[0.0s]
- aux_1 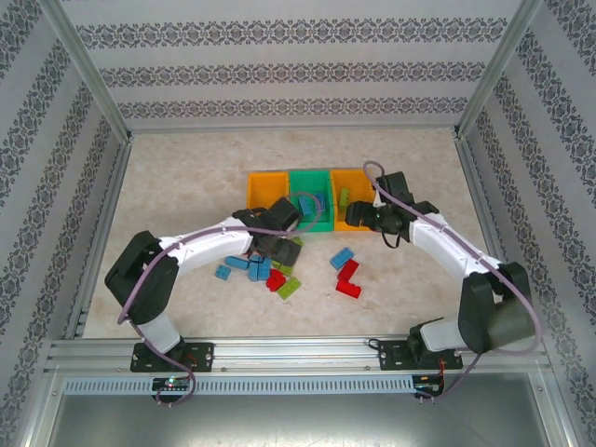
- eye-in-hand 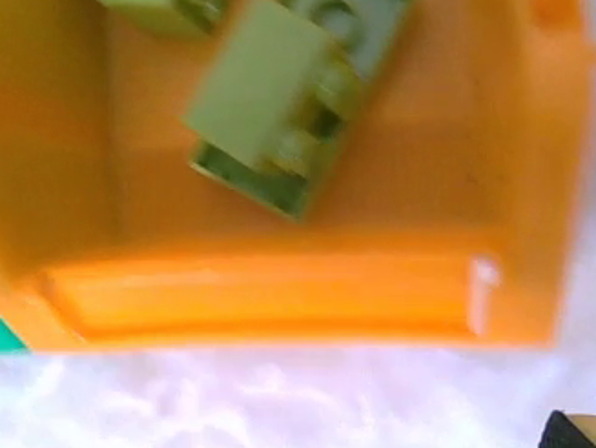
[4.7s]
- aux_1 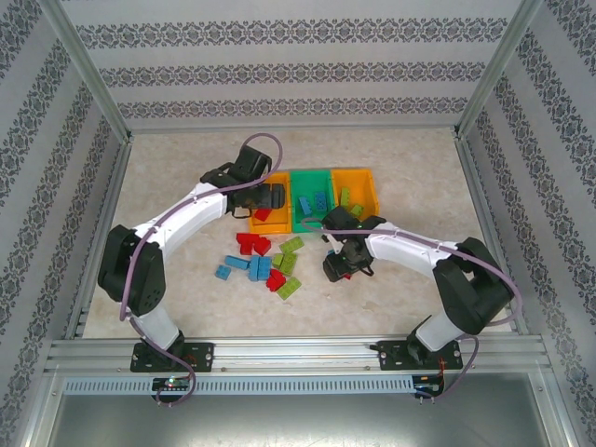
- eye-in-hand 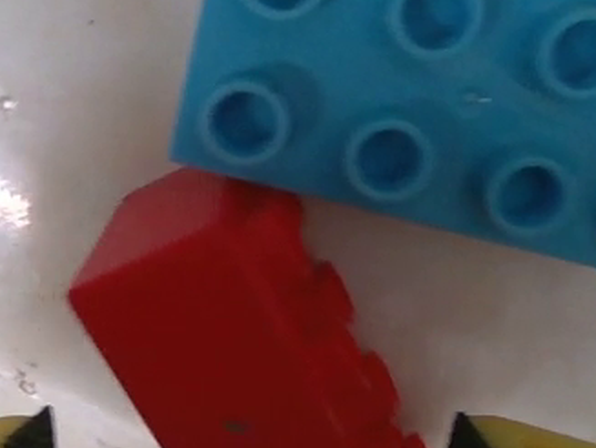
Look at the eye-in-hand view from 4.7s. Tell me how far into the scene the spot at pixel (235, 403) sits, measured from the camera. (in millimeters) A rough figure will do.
84

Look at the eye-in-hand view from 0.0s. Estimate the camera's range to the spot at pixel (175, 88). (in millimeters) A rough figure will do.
197

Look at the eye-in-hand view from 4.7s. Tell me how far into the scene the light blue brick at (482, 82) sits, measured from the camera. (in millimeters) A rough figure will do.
80

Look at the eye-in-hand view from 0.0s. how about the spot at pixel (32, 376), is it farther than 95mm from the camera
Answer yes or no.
yes

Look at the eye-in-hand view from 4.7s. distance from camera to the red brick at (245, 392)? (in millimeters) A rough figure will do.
83

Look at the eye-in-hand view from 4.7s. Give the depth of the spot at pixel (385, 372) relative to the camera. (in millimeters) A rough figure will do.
105

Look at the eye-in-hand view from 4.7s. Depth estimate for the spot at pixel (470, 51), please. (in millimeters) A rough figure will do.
78

